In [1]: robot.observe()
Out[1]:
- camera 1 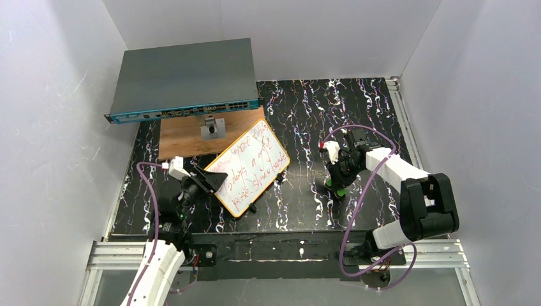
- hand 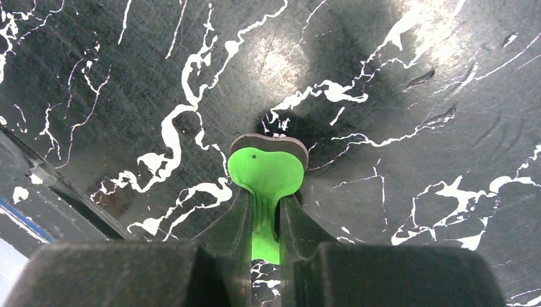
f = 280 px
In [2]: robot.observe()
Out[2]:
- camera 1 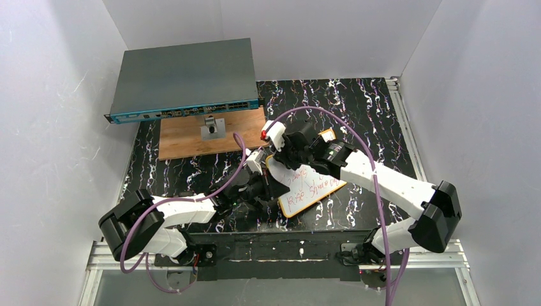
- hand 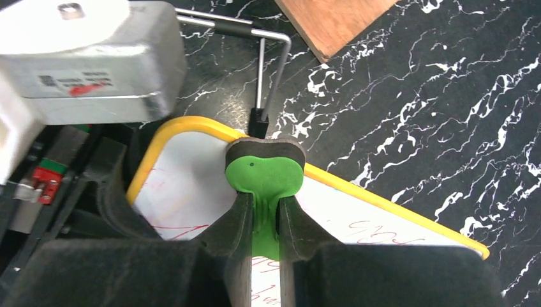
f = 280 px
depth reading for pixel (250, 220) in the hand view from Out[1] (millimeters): 96
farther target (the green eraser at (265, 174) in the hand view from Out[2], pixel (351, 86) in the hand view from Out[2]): pixel (351, 86) in the hand view from Out[2]
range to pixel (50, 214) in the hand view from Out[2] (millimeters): 113
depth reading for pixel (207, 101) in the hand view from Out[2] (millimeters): 307
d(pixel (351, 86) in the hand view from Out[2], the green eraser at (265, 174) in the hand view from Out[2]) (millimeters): 260
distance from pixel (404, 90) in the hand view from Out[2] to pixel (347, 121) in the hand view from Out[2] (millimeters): 90
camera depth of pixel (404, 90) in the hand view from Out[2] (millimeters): 359
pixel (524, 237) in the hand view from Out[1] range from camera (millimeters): 145
